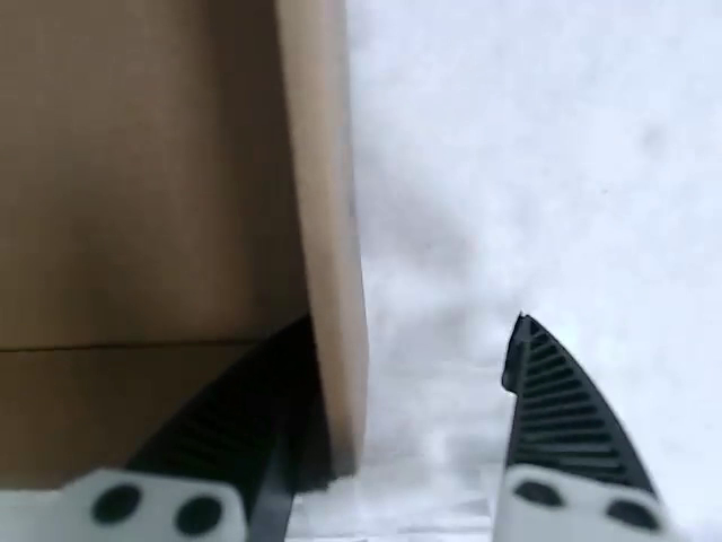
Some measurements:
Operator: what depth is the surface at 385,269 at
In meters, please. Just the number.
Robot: 0.139
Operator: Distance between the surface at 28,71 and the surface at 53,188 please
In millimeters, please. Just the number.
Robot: 28
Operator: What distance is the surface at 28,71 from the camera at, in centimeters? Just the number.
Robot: 12.0
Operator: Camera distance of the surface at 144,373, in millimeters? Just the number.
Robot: 137
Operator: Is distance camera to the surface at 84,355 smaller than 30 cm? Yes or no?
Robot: Yes
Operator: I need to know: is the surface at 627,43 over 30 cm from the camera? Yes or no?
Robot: No
